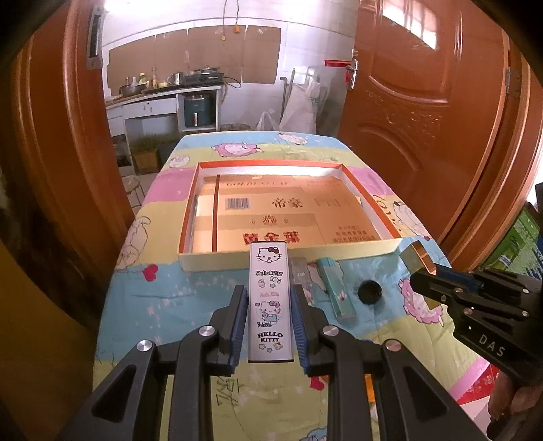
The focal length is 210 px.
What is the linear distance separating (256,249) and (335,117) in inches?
67.13

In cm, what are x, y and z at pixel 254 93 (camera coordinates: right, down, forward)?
(-15.1, -140.6, 168.3)

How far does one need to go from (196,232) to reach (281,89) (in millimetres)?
2058

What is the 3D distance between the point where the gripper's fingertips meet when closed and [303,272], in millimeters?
104

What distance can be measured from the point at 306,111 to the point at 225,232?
1.393 metres

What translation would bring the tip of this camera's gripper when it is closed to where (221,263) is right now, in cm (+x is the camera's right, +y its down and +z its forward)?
(-5.4, -0.6, 9.8)

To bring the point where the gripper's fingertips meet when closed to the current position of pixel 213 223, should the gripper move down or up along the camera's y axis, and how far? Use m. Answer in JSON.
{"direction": "up", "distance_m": 0.054}

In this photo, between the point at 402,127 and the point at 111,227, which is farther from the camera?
the point at 402,127

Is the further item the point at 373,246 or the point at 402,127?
the point at 402,127

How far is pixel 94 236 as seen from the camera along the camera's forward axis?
0.629 ft

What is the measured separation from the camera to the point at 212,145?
0.522 m

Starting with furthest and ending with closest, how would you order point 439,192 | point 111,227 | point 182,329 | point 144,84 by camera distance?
point 144,84 > point 439,192 > point 111,227 > point 182,329

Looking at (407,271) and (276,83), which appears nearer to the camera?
(407,271)

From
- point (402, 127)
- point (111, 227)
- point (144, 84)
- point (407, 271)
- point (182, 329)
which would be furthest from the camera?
point (144, 84)

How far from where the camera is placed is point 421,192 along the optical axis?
22.67 inches

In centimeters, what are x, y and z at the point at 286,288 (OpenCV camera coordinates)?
(1.0, 3.1, 12.1)

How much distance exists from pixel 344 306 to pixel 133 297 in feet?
0.780

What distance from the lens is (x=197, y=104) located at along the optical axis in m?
1.397

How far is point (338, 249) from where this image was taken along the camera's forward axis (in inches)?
9.73

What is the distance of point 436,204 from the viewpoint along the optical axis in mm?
515

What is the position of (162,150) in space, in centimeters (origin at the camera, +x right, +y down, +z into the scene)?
(-97.0, -78.5, 157.9)

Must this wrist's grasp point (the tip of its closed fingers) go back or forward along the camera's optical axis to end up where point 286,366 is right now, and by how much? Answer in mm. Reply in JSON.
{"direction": "forward", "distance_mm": 38}

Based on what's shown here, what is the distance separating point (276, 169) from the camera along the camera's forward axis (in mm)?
401

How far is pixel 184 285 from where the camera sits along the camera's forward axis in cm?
21.8

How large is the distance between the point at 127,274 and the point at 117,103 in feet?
5.856

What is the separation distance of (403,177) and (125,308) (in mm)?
876

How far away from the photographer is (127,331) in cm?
16.6
